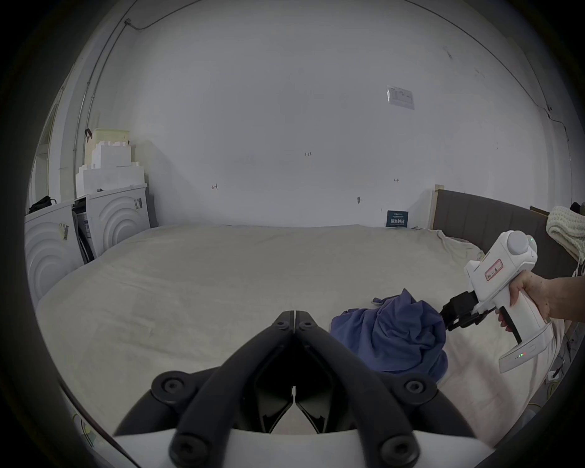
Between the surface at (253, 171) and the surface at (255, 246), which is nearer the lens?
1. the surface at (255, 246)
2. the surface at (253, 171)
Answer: 1
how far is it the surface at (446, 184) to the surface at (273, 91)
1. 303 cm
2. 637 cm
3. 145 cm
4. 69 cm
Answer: 3
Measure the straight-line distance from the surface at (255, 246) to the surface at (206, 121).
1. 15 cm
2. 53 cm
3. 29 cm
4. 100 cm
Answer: 4
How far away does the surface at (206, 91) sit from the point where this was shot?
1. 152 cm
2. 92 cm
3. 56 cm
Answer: 2
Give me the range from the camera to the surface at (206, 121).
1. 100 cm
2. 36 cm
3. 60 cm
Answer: 1
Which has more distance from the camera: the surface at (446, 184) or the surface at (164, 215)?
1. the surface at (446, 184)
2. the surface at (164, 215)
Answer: 2
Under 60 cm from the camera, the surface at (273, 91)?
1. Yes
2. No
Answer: 2
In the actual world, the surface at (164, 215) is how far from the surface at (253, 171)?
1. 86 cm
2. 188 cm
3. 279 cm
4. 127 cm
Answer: 1
